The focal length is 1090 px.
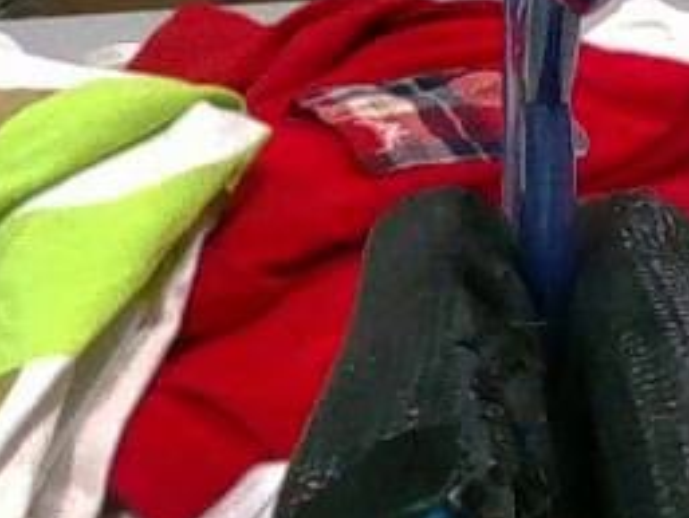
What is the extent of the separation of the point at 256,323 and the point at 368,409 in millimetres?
266

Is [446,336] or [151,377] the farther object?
[151,377]

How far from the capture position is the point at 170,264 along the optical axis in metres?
0.32

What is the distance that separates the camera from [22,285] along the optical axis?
0.923ft

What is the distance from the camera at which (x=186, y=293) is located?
32.2 centimetres

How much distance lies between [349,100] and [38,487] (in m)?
0.19

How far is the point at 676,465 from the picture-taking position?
0.06m

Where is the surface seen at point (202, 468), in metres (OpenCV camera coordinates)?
(-0.036, 0.053, 0.291)

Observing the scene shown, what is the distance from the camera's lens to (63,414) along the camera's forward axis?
275 millimetres

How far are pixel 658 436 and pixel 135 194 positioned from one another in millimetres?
259

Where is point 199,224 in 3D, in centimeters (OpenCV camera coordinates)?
(-4.3, -1.1, 33.3)

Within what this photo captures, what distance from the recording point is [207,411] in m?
0.30

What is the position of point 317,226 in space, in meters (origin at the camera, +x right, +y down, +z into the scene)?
(-0.008, -0.010, 0.351)

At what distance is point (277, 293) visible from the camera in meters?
0.34

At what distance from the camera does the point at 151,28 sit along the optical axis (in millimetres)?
795

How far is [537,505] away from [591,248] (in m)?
0.02

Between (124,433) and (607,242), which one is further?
(124,433)

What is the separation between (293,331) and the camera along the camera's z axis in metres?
0.33

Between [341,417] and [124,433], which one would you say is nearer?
[341,417]

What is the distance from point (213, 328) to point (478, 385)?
0.875 ft

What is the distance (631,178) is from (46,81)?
20.8 cm
